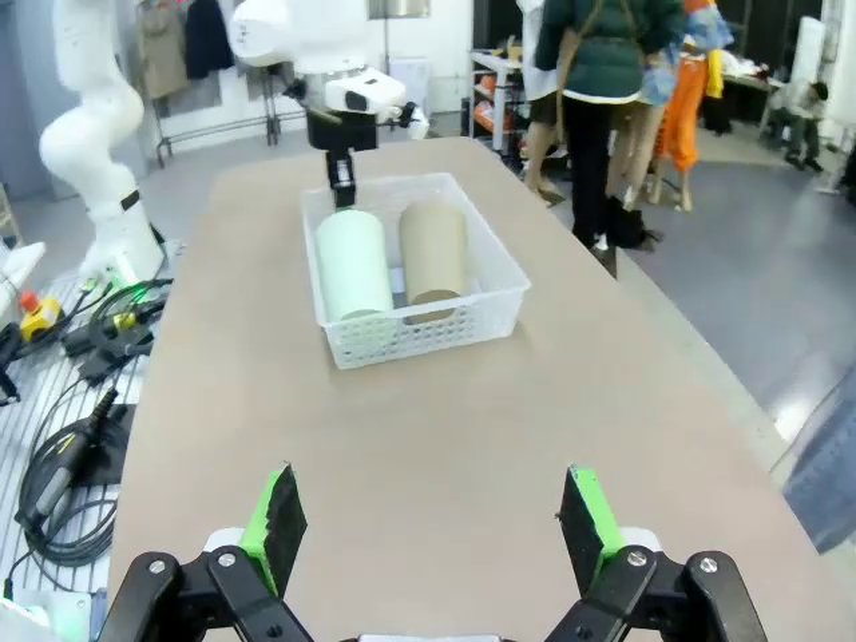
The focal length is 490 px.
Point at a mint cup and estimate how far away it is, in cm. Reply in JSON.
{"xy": [352, 260], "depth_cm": 50.0}
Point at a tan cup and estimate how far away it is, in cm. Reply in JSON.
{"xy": [434, 246], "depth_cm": 51.5}
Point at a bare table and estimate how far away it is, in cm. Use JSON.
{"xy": [442, 440], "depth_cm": 42.7}
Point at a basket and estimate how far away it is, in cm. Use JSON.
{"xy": [413, 336], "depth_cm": 48.5}
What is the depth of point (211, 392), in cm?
47.2
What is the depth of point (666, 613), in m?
0.08
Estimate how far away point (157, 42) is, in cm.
276.6
